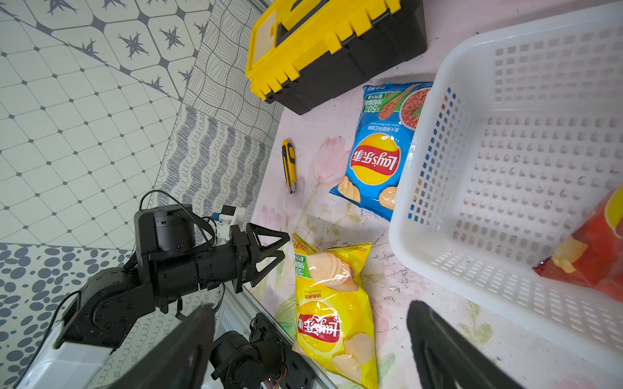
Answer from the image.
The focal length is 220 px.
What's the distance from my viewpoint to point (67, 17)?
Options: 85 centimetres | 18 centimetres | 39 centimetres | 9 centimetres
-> 39 centimetres
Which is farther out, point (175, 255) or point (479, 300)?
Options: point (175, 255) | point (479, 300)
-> point (175, 255)
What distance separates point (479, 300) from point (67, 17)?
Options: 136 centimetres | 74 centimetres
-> 74 centimetres
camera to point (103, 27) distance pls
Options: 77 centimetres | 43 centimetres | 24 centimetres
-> 43 centimetres
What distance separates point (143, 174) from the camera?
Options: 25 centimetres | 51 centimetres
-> 51 centimetres
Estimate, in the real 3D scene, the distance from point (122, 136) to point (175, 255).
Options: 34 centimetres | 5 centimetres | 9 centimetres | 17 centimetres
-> 34 centimetres
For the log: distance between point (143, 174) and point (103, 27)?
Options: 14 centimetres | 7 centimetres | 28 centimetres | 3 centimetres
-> 28 centimetres
